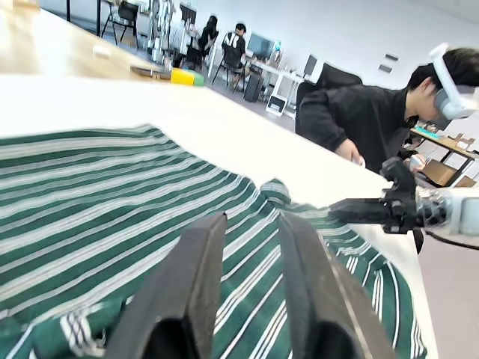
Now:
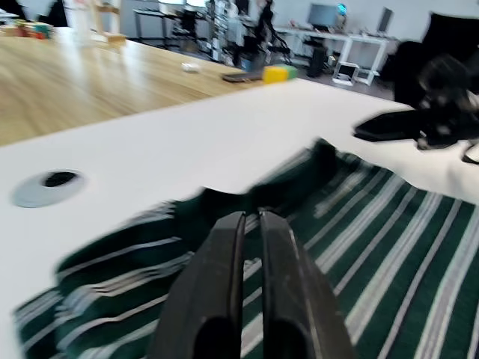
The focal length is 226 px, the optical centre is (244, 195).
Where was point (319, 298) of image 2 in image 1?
on the gripper
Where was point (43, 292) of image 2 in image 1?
out of view
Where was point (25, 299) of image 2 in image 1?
out of view
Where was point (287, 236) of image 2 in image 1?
on the gripper
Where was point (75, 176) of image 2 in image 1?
out of view
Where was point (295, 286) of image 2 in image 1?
on the gripper
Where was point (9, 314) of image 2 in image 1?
out of view
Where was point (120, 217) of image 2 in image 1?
out of view
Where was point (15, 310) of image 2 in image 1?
out of view
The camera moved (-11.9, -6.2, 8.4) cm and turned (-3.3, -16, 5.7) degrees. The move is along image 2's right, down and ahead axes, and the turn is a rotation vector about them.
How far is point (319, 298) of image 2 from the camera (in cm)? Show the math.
Same point in image 1: it moves with the camera, so can't triangulate
Depth ≈ 5.7 cm
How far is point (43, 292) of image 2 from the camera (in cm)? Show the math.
Same point in image 1: out of view, so can't triangulate
Depth ≈ 14.6 cm
